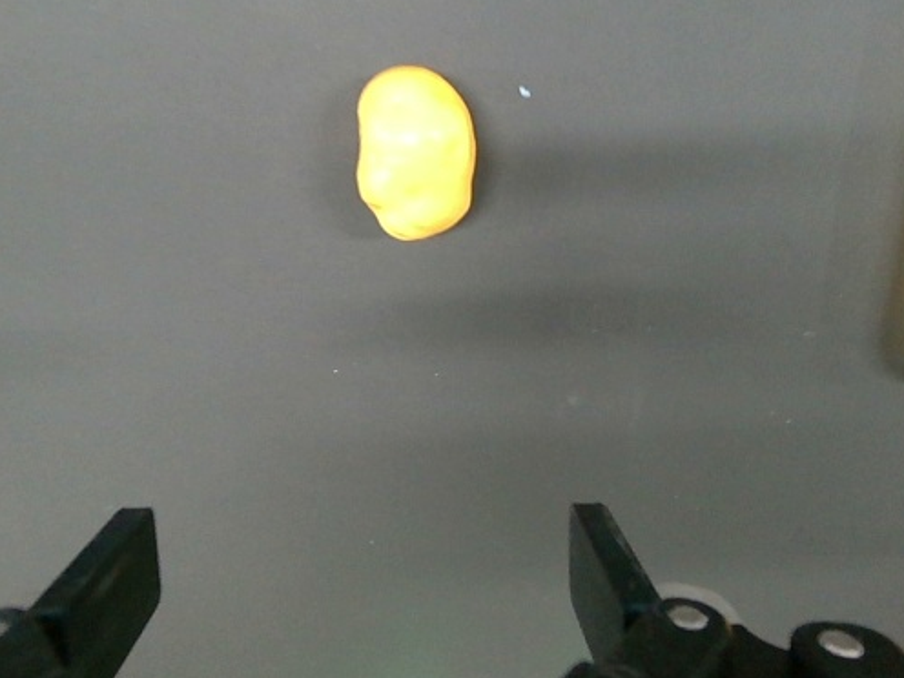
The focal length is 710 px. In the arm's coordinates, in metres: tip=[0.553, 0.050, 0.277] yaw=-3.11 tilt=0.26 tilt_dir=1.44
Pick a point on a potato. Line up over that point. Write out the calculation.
Potato: at (416, 152)
Where the gripper would land: (409, 246)
Error right in the image ≈ 0.005 m
Error up in the image ≈ 0.056 m
Image right, in the arm's axes = (cos(yaw), sin(yaw)) = (cos(-3.11), sin(-3.11)) = (-1.000, -0.032)
Image up, in the arm's axes = (-sin(yaw), cos(yaw)) = (0.032, -1.000)
Move = error right × image right + error up × image up = 0.005 × (-1.000, -0.032) + 0.056 × (0.032, -1.000) = (-0.003, -0.056) m
Goal = tip + move = (0.553, 0.050) + (-0.003, -0.056) = (0.550, -0.006) m
Length of the move = √((-0.003)² + (-0.056)²) = 0.056 m
Already lined up (within 0.02 m)? 0.056 ≥ 0.02, so no
